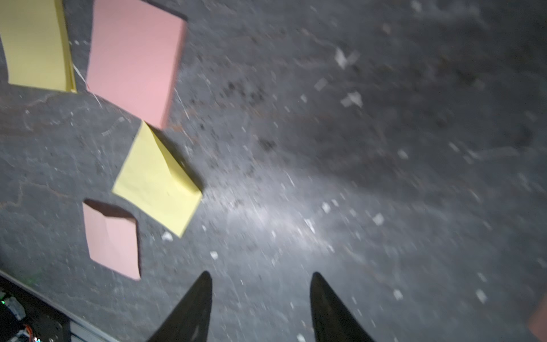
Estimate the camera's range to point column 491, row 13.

99 mm.

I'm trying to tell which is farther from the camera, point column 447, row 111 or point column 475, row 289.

Point column 475, row 289.

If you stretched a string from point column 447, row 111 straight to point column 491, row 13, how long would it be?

45 mm.

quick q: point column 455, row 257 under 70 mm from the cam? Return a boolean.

False

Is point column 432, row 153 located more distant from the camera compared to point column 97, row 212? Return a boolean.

False

